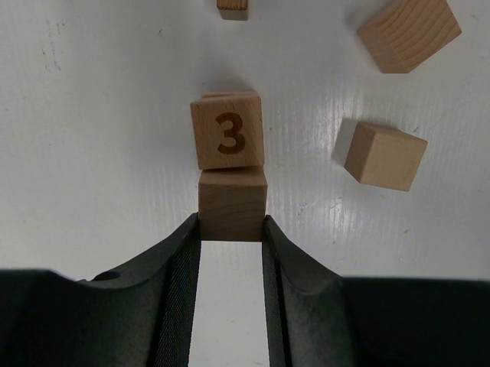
- Suppose this photo were printed on window glass so it reads correctly from indoors. Seen from outdoors, is the plain wood block at (402, 36) to the right or left of the plain cube at (233, 193)?
- Left.
- Which side should I shove the plain wood block at (402, 36) from, left or right, so it slides out of the frame across the more distant side edge?
- Right.
- A scanner reads this picture one horizontal line at a time, beginning with the bottom line. Which of the plain wood block at (402, 36) or the plain cube at (233, 193) does it reach first?
- The plain cube.
